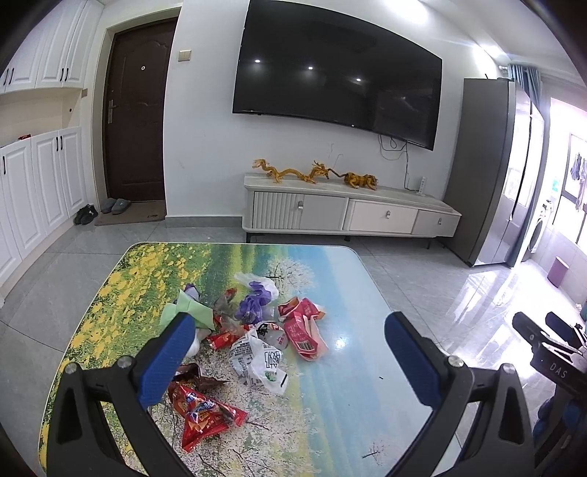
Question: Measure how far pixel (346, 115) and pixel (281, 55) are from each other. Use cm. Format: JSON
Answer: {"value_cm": 59.4}

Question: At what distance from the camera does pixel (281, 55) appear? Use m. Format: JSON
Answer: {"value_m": 1.010}

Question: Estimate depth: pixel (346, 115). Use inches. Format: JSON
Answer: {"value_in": 50.9}

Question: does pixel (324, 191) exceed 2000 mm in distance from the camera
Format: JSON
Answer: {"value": false}

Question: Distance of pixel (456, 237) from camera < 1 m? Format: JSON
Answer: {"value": false}

